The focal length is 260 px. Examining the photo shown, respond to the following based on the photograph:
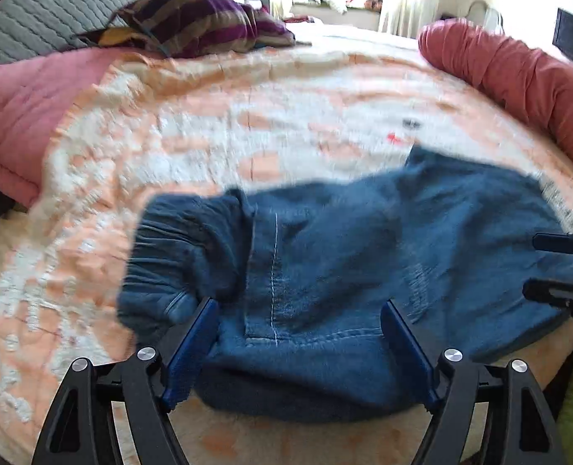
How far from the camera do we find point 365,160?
266mm

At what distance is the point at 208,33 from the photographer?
0.465 metres

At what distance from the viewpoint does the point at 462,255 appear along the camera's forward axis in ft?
0.542

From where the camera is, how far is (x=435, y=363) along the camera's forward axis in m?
0.063

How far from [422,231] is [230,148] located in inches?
8.84

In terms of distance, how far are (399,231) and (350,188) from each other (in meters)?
0.051

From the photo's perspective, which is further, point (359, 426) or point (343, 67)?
point (343, 67)

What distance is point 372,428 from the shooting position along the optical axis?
10.1cm

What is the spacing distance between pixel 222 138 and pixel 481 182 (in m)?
0.311

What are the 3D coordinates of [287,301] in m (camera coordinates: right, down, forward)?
(0.000, 0.034, 0.122)

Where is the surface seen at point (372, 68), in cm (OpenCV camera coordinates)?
(22.0, -43.7, 54.4)

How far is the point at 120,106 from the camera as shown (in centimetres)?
31.3

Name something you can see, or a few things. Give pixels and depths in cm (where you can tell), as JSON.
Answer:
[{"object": "blue pants", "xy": [344, 263], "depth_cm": 13.7}, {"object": "pink quilted blanket", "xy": [15, 117]}, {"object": "gathered elastic waistband", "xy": [165, 250], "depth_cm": 12.6}, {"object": "striped purple cushion", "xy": [203, 21]}, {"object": "grey quilt", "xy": [48, 9]}, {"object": "peach-and-white bedspread", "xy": [178, 138], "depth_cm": 30.4}]

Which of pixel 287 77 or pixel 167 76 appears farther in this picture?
pixel 287 77

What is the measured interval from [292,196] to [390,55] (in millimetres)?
960

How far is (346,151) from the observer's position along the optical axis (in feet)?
0.917

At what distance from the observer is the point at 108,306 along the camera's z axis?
140 mm
